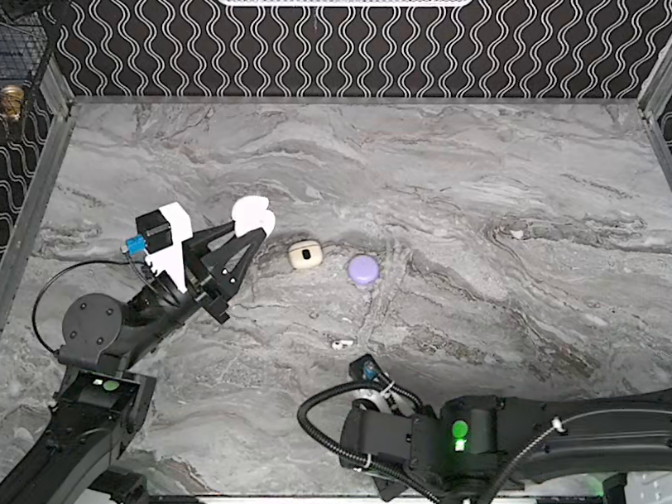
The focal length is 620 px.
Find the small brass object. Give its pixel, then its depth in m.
(12, 94), 0.831 m
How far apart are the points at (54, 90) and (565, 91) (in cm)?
102.6
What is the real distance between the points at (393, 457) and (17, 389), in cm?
58.7
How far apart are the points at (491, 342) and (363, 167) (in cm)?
37.7
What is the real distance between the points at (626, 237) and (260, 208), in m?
0.677
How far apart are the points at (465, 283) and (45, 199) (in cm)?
73.8
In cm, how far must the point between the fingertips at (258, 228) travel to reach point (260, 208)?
2.3
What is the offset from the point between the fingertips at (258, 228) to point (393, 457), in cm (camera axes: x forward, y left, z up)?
-12.5, -14.0, -20.1
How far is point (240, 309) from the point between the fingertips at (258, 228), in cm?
30.1
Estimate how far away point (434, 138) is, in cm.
117.5
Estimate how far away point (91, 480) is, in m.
0.573
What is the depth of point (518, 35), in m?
1.150
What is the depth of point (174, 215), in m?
0.615
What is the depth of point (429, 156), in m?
1.148
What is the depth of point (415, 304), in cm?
95.9
